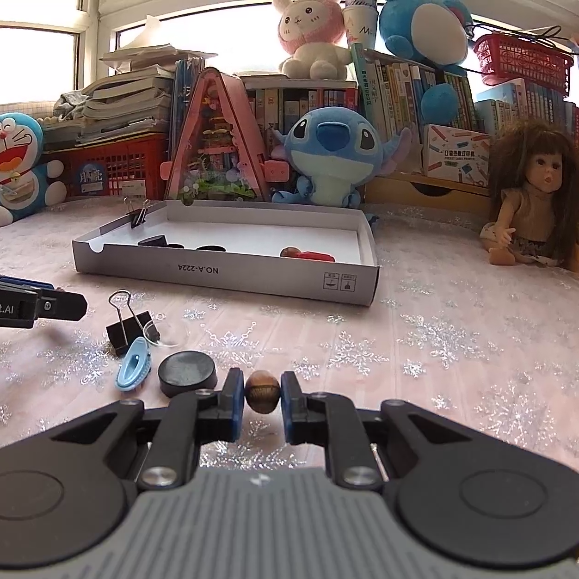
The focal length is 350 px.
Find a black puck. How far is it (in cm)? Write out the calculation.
Pixel: (187, 370)
Edges: (158, 378), (215, 366)
Size in pixels = sqrt((215 - 158)^2 + (378 - 366)^2) = 58 px
Physical size: about 3.3 cm
Depth = focal length * physical size / size in pixels = 350 * 3.3 / 58 = 19.9 cm
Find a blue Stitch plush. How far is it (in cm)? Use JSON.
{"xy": [335, 151], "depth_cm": 45.2}
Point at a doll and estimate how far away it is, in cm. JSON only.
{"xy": [536, 182], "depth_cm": 37.4}
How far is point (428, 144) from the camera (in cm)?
51.2
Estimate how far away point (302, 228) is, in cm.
48.6
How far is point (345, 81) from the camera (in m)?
0.517
